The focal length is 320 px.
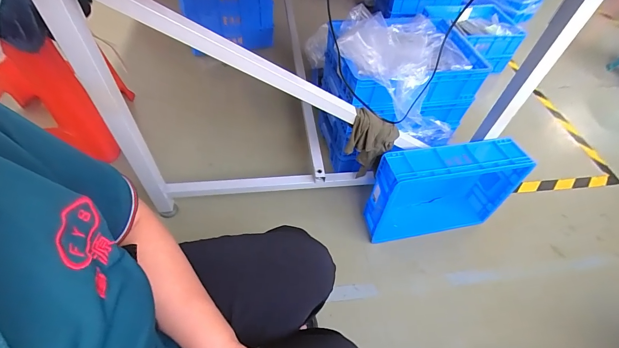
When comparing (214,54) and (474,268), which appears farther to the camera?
(474,268)

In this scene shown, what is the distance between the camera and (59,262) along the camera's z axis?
187 mm

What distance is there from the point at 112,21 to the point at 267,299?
1.330 m

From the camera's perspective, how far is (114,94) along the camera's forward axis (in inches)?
24.83

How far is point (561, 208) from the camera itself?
1118 millimetres

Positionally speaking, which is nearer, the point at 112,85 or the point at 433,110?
the point at 112,85

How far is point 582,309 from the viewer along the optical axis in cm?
90.4

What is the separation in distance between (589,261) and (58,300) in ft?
4.370

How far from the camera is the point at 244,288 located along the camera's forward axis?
0.438 metres

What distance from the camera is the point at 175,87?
4.382 feet

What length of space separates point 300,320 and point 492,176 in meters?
0.775

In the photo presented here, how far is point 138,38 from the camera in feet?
4.577

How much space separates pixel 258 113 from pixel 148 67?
582 mm

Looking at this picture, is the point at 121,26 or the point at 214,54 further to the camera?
the point at 121,26

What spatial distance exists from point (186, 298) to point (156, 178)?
596 millimetres

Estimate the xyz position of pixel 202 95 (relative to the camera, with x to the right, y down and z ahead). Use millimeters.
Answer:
(-450, -327, 1323)

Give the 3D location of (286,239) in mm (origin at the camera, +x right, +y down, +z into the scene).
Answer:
(-35, 99, 477)

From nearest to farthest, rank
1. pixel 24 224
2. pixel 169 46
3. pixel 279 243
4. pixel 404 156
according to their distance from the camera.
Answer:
pixel 24 224 < pixel 279 243 < pixel 404 156 < pixel 169 46

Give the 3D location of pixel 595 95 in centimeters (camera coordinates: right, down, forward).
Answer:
(141.2, -38.6, 155.8)

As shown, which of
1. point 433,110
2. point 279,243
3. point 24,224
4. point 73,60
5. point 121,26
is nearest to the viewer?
point 24,224

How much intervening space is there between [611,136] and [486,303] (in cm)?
117.7

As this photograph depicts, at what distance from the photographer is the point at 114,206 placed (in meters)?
0.321

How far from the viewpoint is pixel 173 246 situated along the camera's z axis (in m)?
0.385
